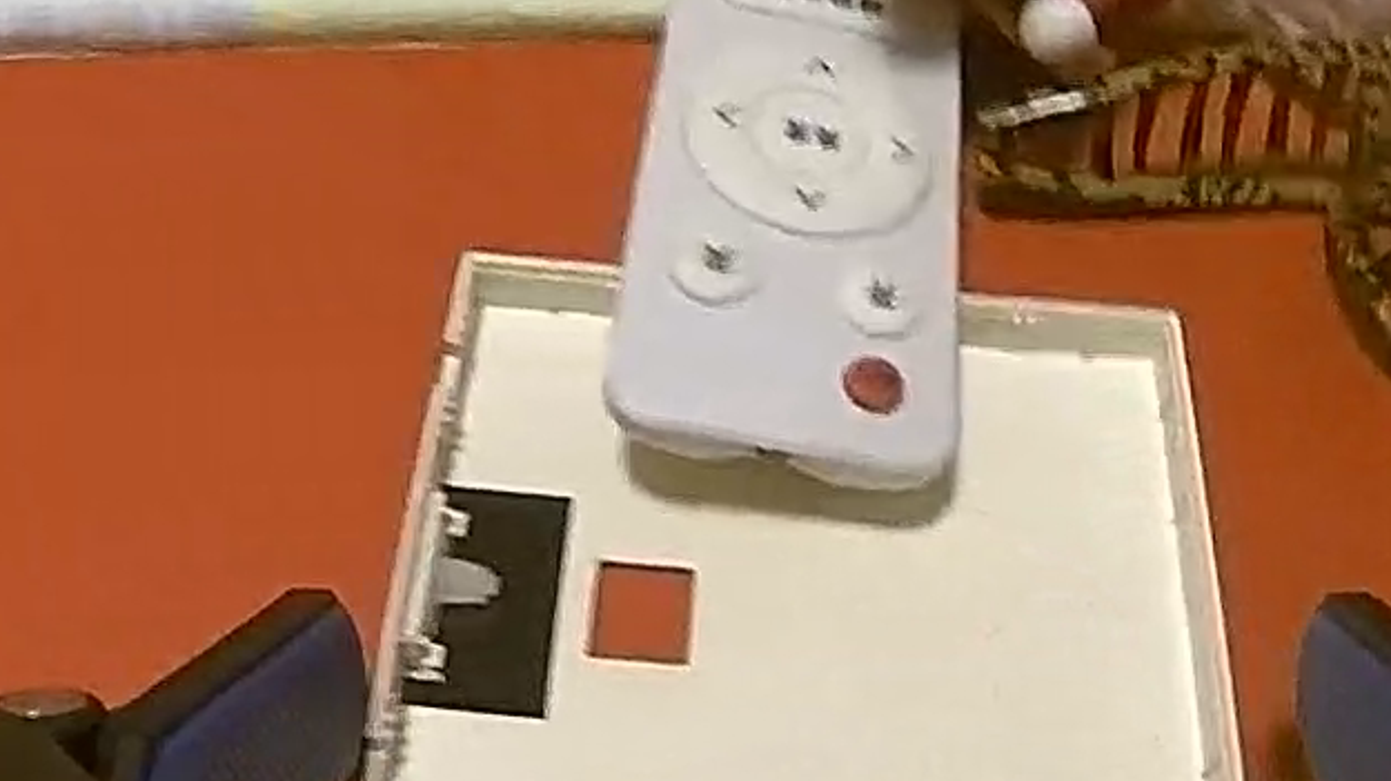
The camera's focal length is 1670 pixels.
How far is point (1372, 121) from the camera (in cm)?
23.4
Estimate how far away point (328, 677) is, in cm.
12.9
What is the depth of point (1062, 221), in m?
0.223
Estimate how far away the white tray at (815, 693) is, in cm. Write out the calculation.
Actual size ≈ 9.2 cm
Edges: (393, 601), (1229, 668)
Size in the image = √((1229 − 393)² + (668 − 601)²) = 839 px
Depth = focal length × actual size / size in the image = 1670 × 9.2 / 839 = 18.3 cm
